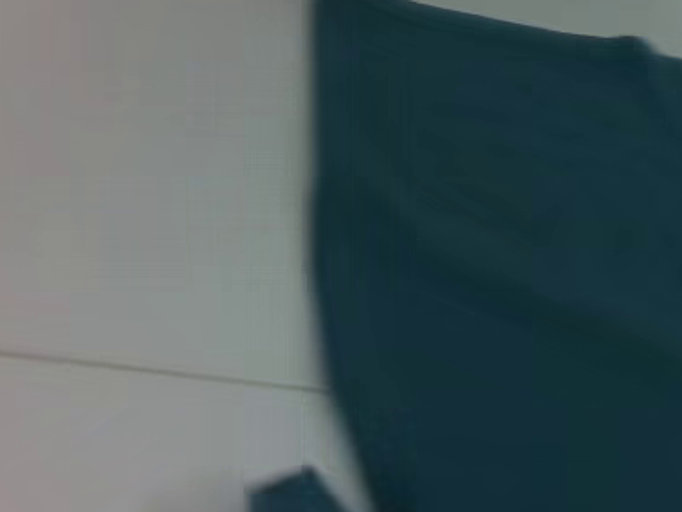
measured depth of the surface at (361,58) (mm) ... 549
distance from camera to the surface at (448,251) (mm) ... 426
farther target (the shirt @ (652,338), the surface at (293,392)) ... shirt @ (652,338)
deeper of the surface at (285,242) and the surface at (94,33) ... surface at (94,33)
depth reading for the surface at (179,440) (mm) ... 320
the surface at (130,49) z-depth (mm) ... 513
